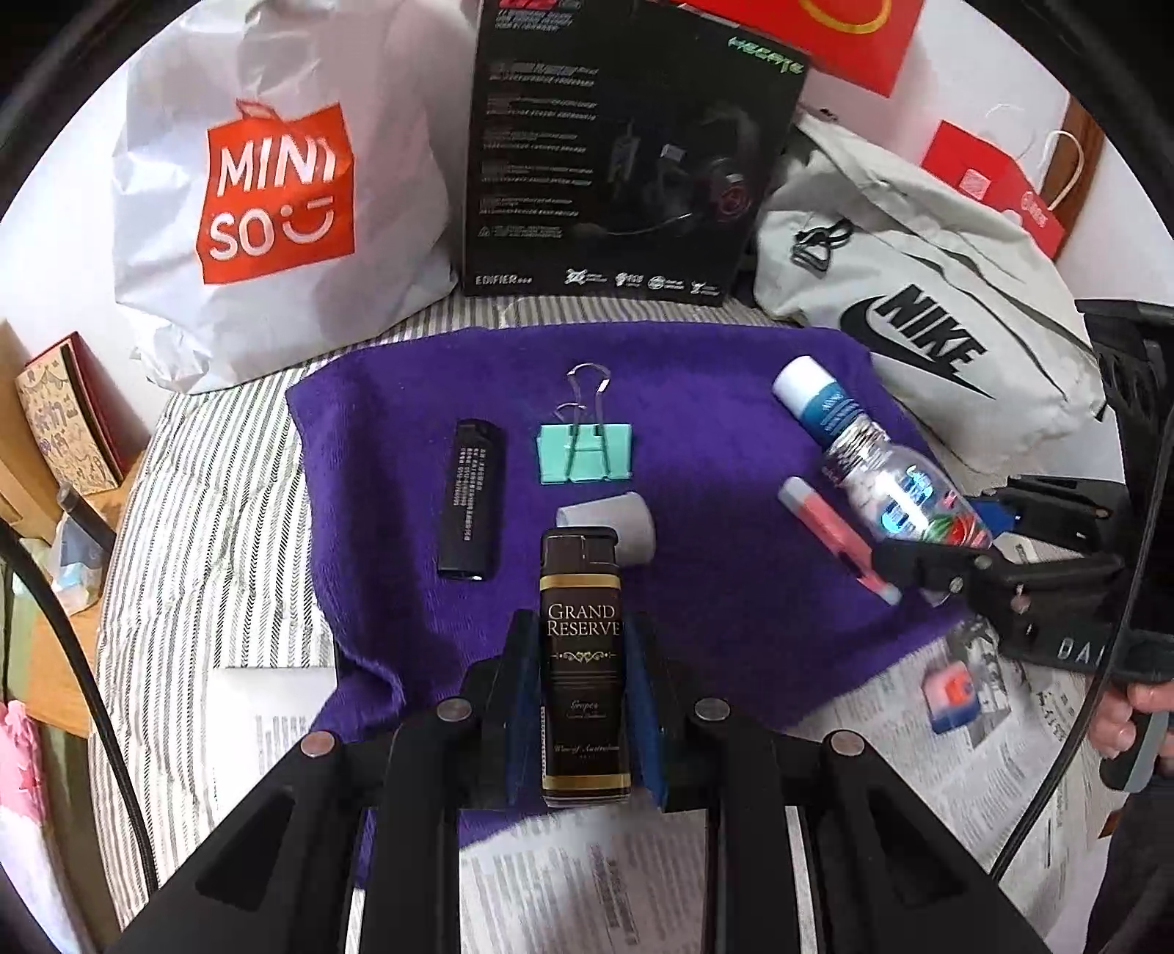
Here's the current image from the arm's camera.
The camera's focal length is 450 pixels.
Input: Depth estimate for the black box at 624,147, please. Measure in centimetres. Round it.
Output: 21 centimetres
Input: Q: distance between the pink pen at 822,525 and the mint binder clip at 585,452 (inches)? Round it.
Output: 5 inches
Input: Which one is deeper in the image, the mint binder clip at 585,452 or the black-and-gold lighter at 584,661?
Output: the mint binder clip
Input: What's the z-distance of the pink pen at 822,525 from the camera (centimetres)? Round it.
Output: 21 centimetres
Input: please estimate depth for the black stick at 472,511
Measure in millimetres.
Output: 183 millimetres
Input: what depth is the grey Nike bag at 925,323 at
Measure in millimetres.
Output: 246 millimetres
